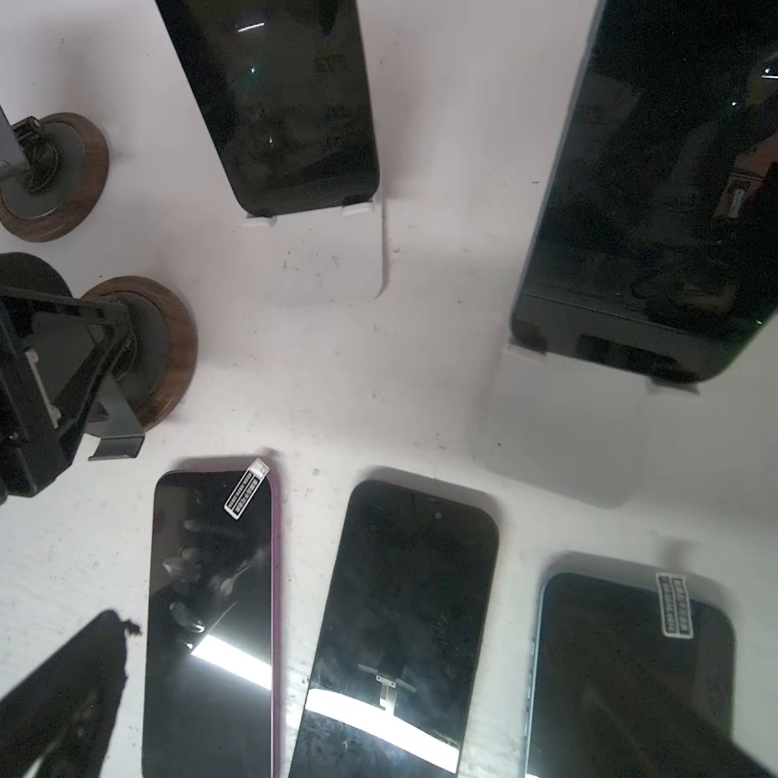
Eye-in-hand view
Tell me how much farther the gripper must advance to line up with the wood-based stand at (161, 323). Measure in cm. I'd say 18.0 cm.
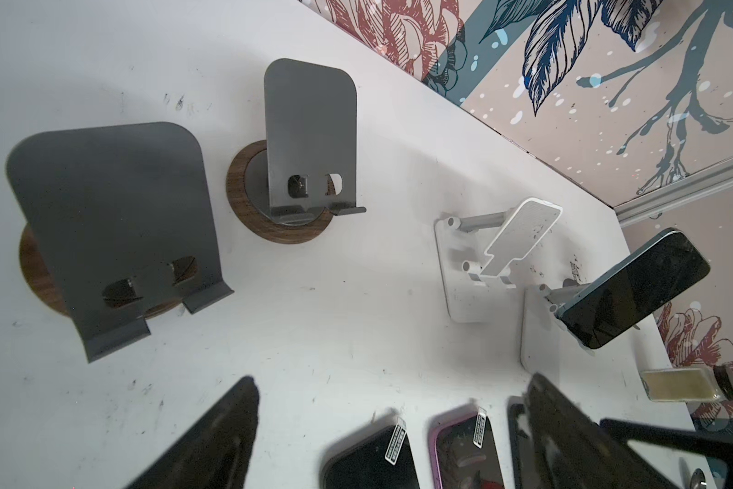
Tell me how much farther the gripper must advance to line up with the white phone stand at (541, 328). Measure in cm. I'd say 22.8 cm.
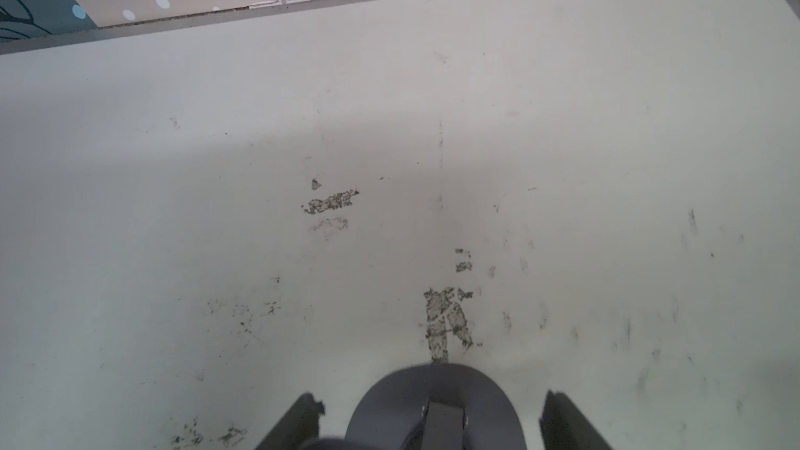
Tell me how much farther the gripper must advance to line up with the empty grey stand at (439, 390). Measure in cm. I'd say 5.1 cm.
